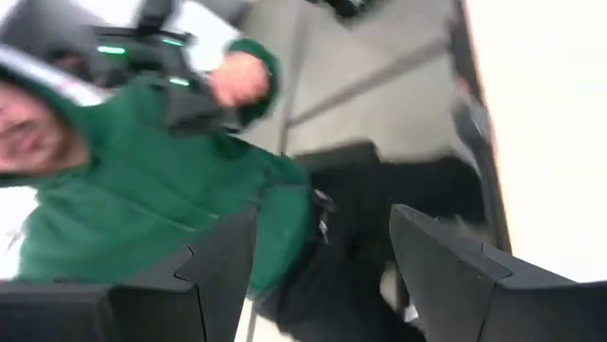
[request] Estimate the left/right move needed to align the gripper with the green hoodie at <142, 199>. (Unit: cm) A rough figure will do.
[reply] 23 centimeters left
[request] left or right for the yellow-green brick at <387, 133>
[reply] no yellow-green brick in this image
